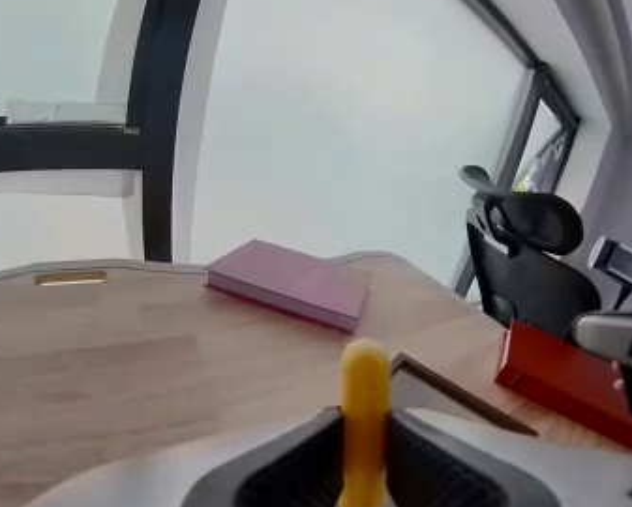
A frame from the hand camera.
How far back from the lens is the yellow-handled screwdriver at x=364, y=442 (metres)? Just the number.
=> 0.09
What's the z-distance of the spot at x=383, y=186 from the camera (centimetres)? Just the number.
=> 113
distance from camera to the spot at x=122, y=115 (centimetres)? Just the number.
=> 60
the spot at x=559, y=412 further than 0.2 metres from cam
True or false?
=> true
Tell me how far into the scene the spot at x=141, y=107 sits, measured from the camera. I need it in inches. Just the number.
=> 23
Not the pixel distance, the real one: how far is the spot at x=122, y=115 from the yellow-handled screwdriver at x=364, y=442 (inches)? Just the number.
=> 32
